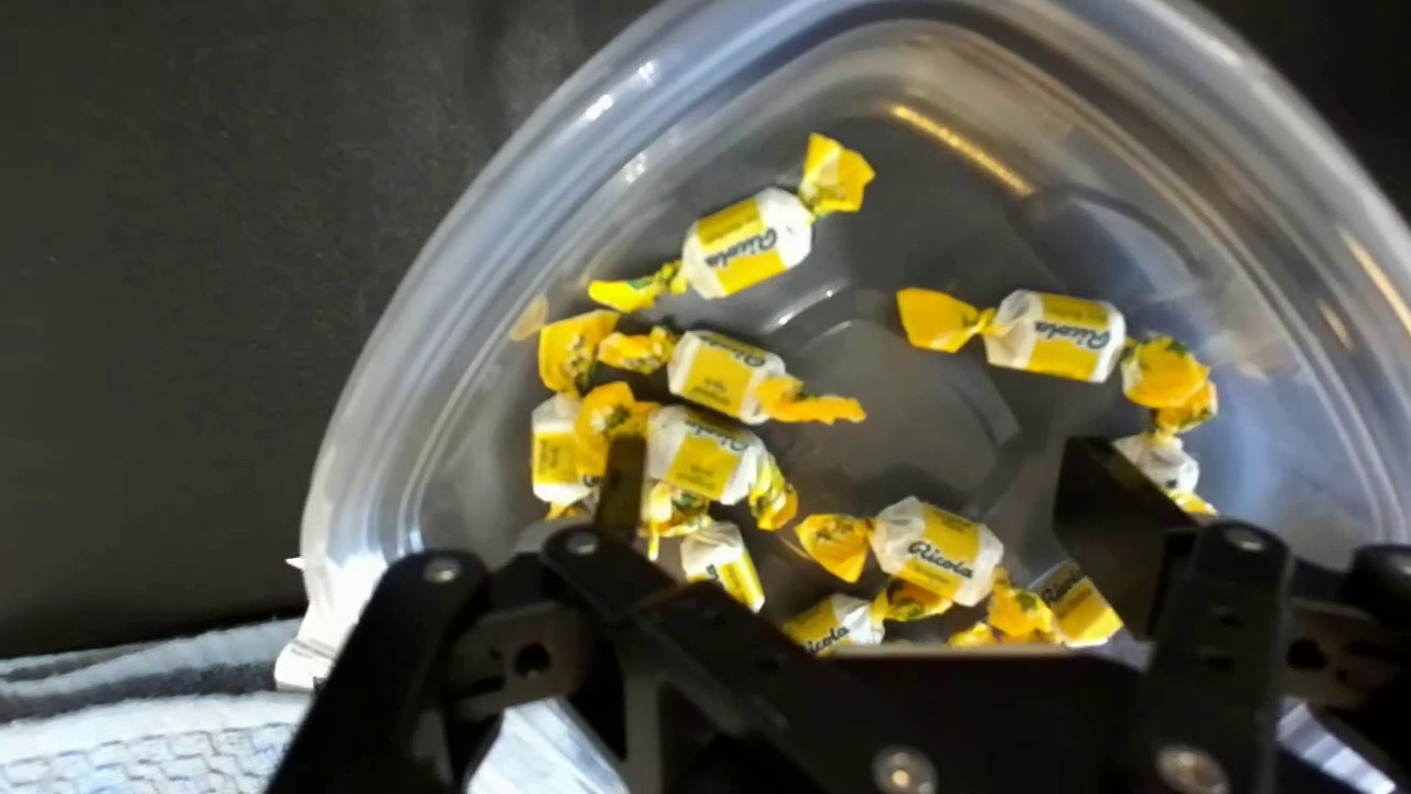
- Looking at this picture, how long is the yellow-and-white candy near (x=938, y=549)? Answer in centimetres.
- 2.6 cm
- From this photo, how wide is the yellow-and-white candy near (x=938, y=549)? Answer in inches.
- 0.7 in
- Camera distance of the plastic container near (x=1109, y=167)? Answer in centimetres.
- 15.5 cm
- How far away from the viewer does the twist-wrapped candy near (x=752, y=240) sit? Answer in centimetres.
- 15.6 cm
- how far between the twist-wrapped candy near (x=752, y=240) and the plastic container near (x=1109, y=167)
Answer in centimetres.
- 7.0 cm
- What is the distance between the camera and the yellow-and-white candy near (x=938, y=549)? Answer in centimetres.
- 17.1 cm
